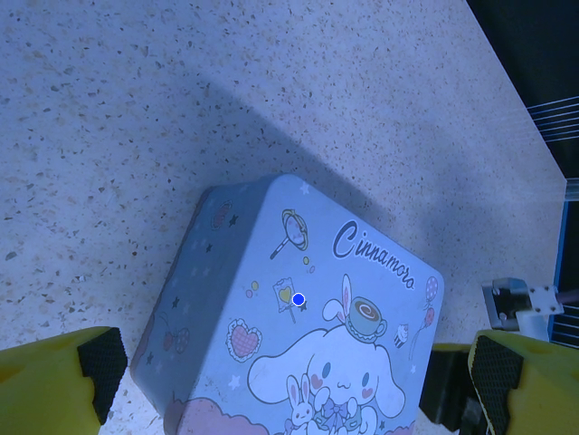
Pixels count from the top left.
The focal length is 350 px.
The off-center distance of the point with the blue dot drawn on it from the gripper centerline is 0.2 cm right.
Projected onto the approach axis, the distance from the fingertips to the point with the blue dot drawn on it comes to 6.6 cm.
